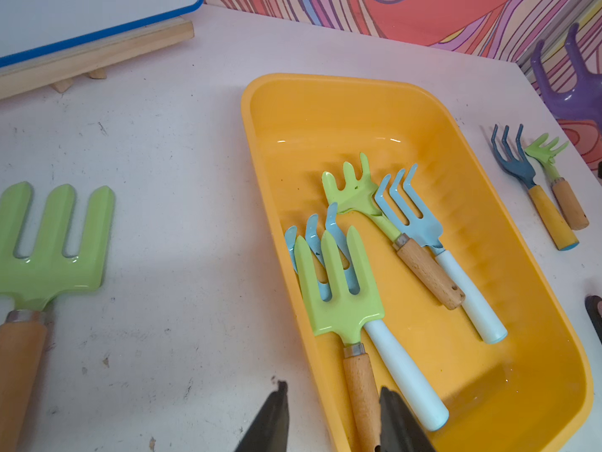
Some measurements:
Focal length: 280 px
For the small green rake located at (349,188) versus the green fork located at (338,306) in the camera frame, the vertical direction is up.
Direction to move the gripper sideways, away from the small green rake located at (349,188): left.
The sideways direction that takes the gripper toward the pale-blue hand rake located at (403,379) is right.
